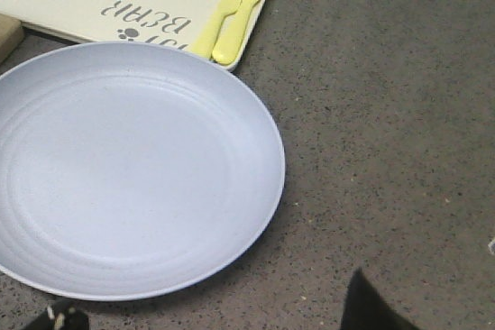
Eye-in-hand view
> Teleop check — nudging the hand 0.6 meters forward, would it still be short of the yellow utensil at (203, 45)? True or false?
False
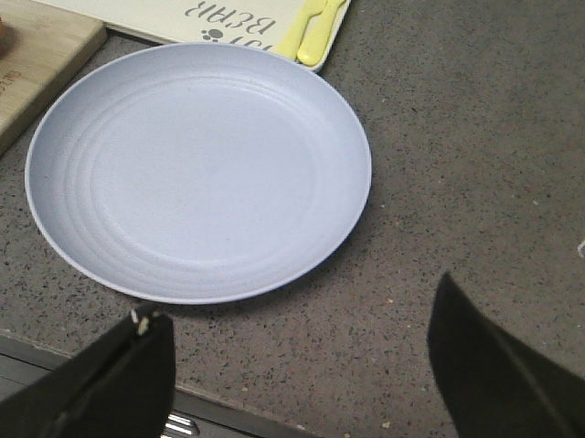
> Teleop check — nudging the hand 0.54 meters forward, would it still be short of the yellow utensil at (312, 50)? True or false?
False
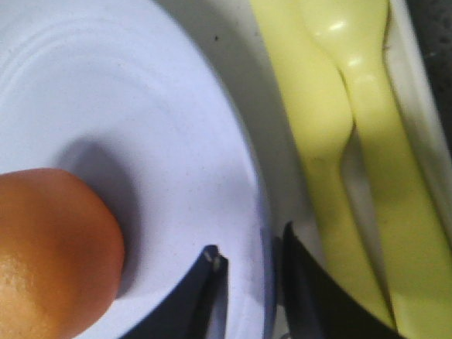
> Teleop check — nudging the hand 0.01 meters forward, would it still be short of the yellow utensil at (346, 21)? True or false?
True
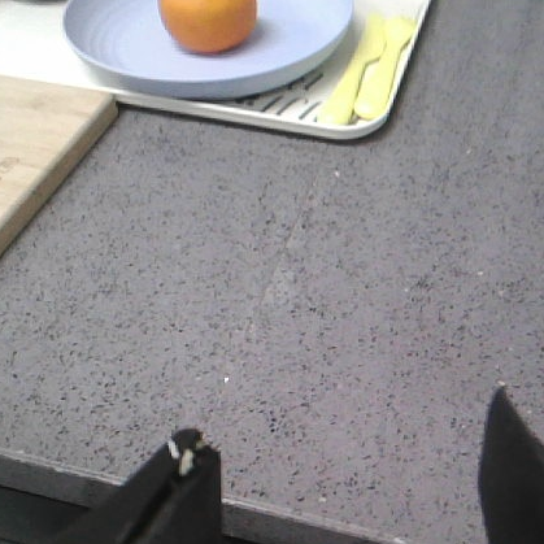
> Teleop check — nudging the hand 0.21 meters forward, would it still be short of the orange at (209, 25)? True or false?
True
